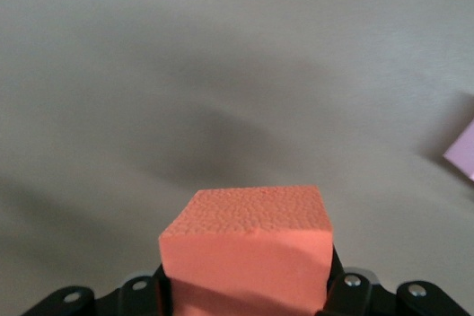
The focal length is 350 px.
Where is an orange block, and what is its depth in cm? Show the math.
Pixel: (247, 251)
Endpoints: (163, 264), (331, 258)
Size in the image = sqrt((331 - 163)^2 + (264 - 258)^2) = 168 px
Physical size ≈ 5.9 cm
Distance = focal length * physical size / size in the image = 350 * 5.9 / 168 = 12.3 cm
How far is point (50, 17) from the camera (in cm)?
32.3
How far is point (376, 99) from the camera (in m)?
0.300
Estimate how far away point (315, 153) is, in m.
0.313
